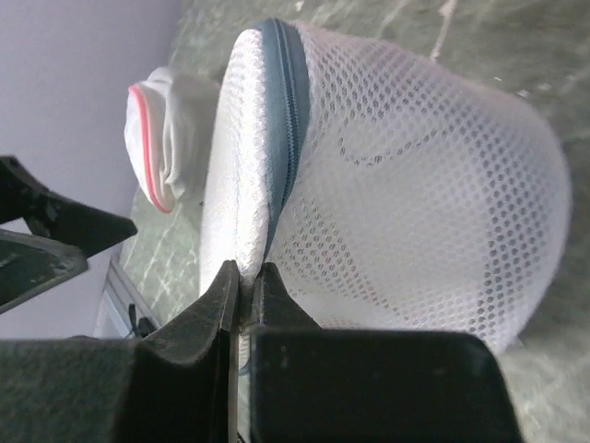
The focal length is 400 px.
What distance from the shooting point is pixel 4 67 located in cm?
54.3

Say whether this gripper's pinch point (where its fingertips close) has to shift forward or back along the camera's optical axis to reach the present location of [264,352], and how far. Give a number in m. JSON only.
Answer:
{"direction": "back", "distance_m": 0.116}

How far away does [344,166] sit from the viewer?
0.15 m

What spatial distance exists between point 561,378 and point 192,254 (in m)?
0.41

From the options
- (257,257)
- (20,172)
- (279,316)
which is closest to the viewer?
(279,316)

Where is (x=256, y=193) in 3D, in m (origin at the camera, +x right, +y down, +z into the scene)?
(-0.012, -0.008, 0.120)

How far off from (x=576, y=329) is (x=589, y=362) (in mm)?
16

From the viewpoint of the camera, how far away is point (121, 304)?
67.9cm

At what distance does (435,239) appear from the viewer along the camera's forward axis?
0.16m

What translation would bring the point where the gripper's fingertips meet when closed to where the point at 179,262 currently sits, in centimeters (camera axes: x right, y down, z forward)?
(-14.4, 3.8, 39.3)

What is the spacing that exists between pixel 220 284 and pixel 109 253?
0.71 meters

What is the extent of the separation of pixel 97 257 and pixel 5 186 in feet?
1.54

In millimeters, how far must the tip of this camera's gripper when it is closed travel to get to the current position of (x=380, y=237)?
52

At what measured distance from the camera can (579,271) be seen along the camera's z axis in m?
0.22

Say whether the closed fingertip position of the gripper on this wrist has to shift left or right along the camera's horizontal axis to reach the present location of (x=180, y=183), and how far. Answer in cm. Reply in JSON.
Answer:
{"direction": "left", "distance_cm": 10.3}

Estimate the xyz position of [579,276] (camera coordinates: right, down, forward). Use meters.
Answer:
(0.148, 0.029, 0.217)

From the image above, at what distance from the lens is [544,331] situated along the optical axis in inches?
8.88

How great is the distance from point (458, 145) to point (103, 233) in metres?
0.26

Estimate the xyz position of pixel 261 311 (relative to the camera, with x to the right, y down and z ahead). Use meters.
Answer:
(-0.008, 0.021, 0.094)

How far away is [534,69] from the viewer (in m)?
0.24

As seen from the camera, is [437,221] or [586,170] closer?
[437,221]

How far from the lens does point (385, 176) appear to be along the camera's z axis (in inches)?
6.06

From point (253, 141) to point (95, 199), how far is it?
25.48 inches

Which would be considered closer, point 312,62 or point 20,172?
point 312,62

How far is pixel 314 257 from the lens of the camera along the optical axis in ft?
0.52

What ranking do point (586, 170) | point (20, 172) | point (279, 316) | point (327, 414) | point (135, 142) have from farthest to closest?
point (135, 142) → point (20, 172) → point (586, 170) → point (279, 316) → point (327, 414)

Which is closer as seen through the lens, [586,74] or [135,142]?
[586,74]
